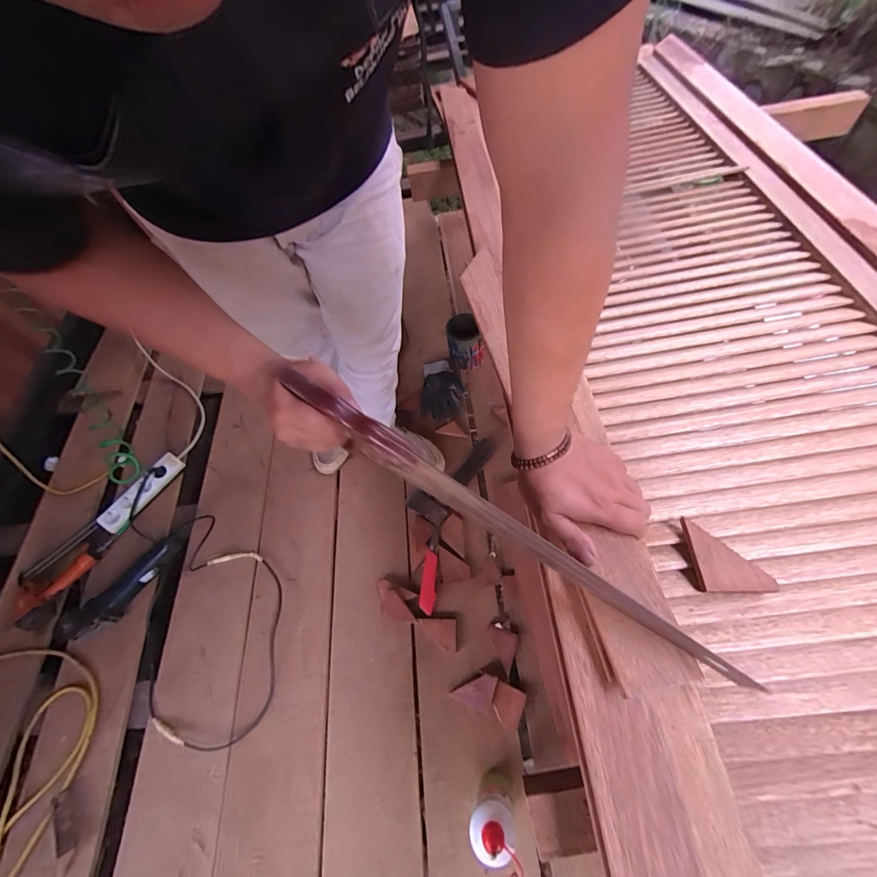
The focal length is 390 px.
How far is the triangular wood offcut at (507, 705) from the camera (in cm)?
74.8
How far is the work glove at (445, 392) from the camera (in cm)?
116.8
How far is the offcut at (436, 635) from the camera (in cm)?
82.9
